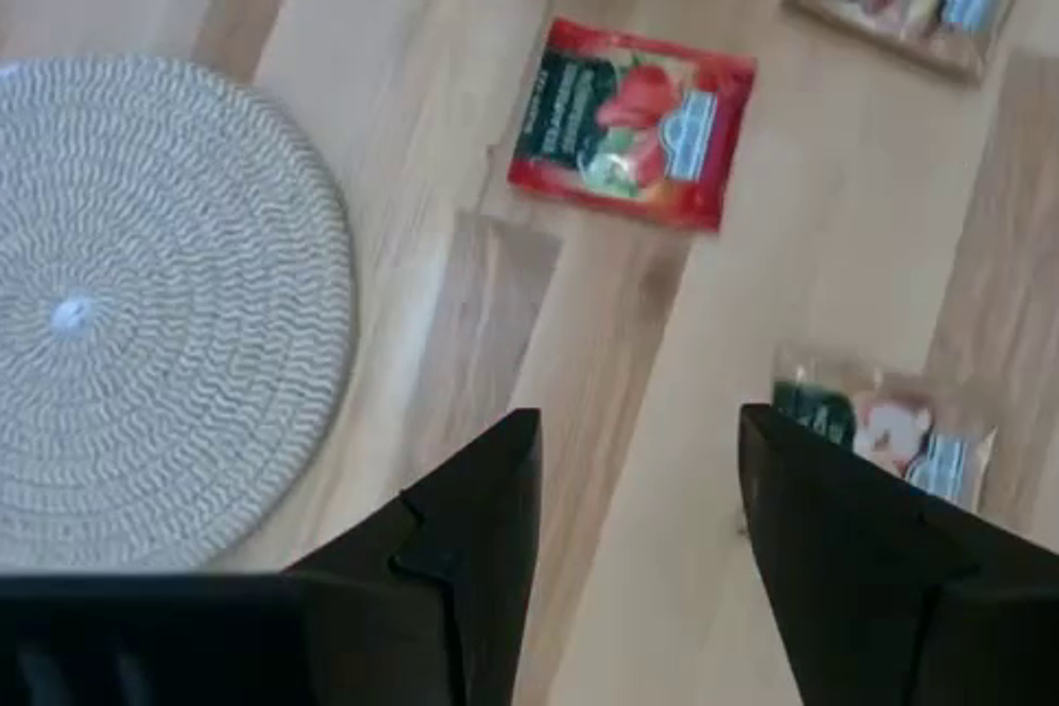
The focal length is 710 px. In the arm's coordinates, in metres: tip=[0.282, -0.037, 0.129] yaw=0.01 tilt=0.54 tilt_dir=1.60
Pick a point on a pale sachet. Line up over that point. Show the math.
Pale sachet: pixel (884, 430)
Spot straight below the gripper: (618, 452)
Error right in the image ≈ 0.089 m
Error up in the image ≈ 0.006 m
Image right, in the arm's axes = (cos(yaw), sin(yaw)) = (cos(0.01), sin(0.01)) = (1.000, 0.010)
Image up, in the arm's axes = (-sin(yaw), cos(yaw)) = (-0.010, 1.000)
Move = error right × image right + error up × image up = 0.089 × (1.000, 0.010) + 0.006 × (-0.010, 1.000) = (0.089, 0.007) m
Target = tip + move = (0.282, -0.037) + (0.089, 0.007) = (0.371, -0.030) m
Distance to move = √(0.089² + 0.007²) = 0.089 m
Already lined up (within 0.02 m)? 0.089 ≥ 0.02, so no
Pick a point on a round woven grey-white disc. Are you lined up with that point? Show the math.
Round woven grey-white disc: pixel (95, 312)
Spot straight below the gripper: (618, 452)
Error right in the image ≈ -0.184 m
Error up in the image ≈ 0.049 m
Image right, in the arm's axes = (cos(yaw), sin(yaw)) = (cos(0.01), sin(0.01)) = (1.000, 0.010)
Image up, in the arm's axes = (-sin(yaw), cos(yaw)) = (-0.010, 1.000)
Move = error right × image right + error up × image up = -0.184 × (1.000, 0.010) + 0.049 × (-0.010, 1.000) = (-0.184, 0.047) m
Target = tip + move = (0.282, -0.037) + (-0.184, 0.047) = (0.098, 0.010) m
Distance to move = √((-0.184)² + 0.047²) = 0.190 m
Lined up (within 0.02 m)? 0.190 ≥ 0.02, so no
